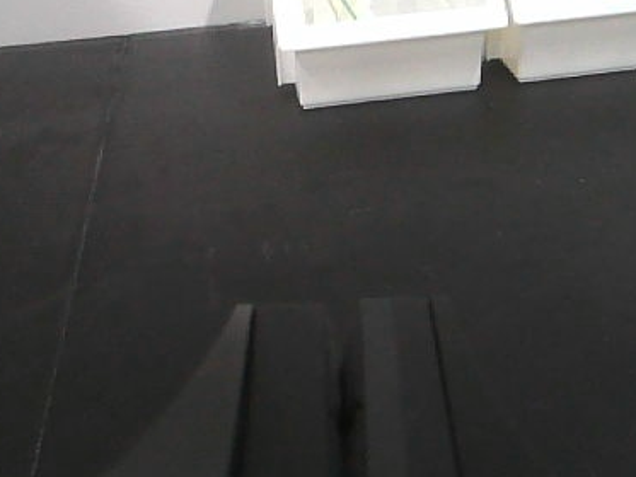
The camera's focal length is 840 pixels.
How much distance separates the camera from the point at (304, 167)?
a: 53 centimetres
b: 26 centimetres
Answer:
a
In this picture, how far from the camera is the point at (331, 36)?
a: 14 centimetres
b: 55 centimetres
c: 28 centimetres
d: 7 centimetres
Answer:
b
Need depth of the point at (246, 150) from the camera.
a: 55 centimetres
b: 27 centimetres
Answer:
a
Please compare the point at (171, 418) and the point at (410, 188) and say which is nearer to the camera.
a: the point at (171, 418)
b: the point at (410, 188)
Answer:
a
From this vantage point, how far off is the point at (346, 392)?
a: 10 centimetres
b: 17 centimetres
Answer:
a
Camera distance of the point at (144, 462)?
a: 18 centimetres
b: 8 centimetres
Answer:
b
